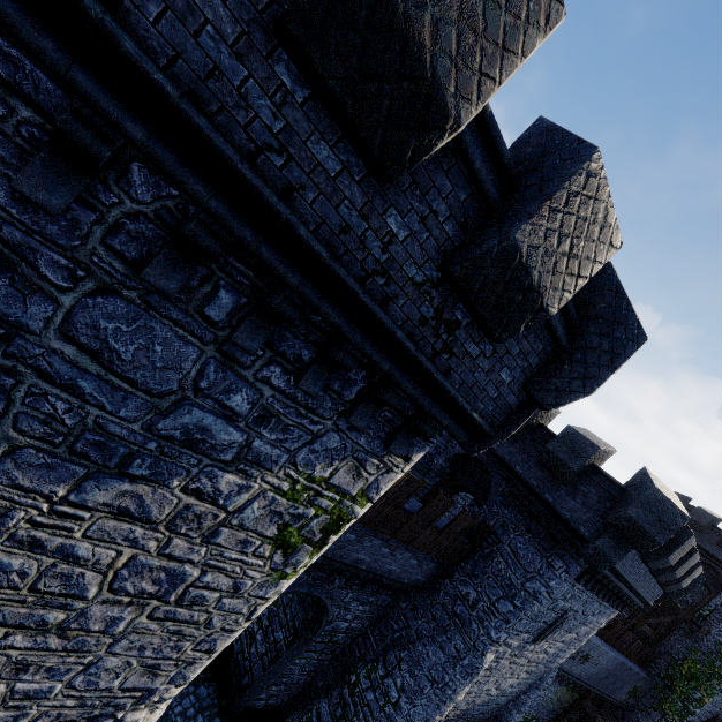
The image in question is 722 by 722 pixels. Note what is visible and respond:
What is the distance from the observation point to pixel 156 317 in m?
3.65

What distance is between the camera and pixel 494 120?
11.8 ft

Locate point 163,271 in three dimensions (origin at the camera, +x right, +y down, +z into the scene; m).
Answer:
(-1.80, -0.81, 3.34)

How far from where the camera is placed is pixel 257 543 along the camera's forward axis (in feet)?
18.9

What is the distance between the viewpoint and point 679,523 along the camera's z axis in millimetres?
11417

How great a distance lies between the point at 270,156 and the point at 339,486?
469cm

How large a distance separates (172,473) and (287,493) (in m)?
1.67

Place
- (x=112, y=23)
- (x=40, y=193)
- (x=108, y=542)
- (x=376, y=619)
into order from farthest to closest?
1. (x=376, y=619)
2. (x=108, y=542)
3. (x=40, y=193)
4. (x=112, y=23)

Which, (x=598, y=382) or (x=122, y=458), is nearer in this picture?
(x=122, y=458)

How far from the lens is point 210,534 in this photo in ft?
17.3

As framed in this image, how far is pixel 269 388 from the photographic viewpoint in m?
4.54

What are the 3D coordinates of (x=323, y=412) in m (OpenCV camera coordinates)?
(-0.52, 0.70, 5.06)

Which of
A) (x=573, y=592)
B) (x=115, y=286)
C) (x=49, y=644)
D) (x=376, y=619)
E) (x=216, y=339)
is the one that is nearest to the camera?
(x=115, y=286)

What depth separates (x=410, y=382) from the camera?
16.0 ft

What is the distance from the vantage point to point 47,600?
4705mm

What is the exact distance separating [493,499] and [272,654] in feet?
35.5

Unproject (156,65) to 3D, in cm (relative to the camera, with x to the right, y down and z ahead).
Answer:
(-137, -197, 244)

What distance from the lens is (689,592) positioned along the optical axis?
17.5 m

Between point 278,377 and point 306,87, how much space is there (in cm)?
293

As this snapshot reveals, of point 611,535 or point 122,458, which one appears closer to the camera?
point 122,458

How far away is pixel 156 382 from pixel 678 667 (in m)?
41.9

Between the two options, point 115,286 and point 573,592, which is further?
point 573,592

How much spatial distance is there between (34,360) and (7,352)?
0.19m
